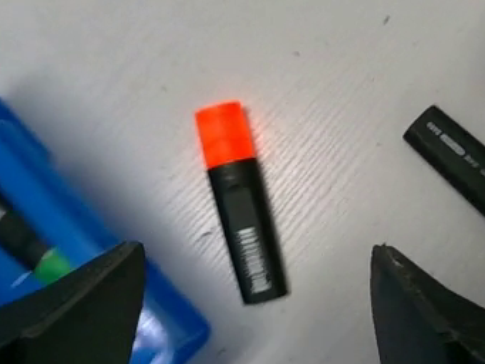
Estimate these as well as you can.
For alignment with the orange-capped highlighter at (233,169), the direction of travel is left.
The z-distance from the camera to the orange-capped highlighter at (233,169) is twenty-nine centimetres.
